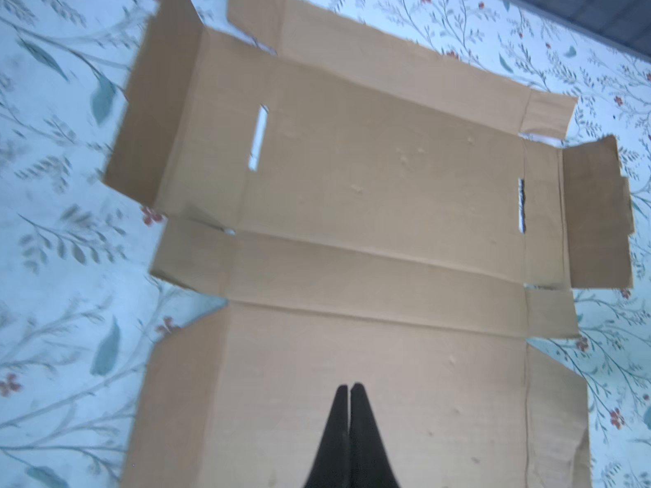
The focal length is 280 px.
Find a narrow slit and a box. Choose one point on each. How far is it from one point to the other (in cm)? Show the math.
Narrow slit: at (262, 107), depth ≈ 24.3 cm
Box: at (361, 202), depth ≈ 25.1 cm
Gap in the image plane ≈ 11.6 cm
Depth gap = 25.1 − 24.3 = 0.8 cm
Distance = √(gap in the image plane² + depth gap²) = √(11.6² + 0.8²) = 11.6 cm
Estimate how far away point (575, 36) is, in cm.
38.0
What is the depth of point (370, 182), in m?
0.257
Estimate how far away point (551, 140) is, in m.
0.329
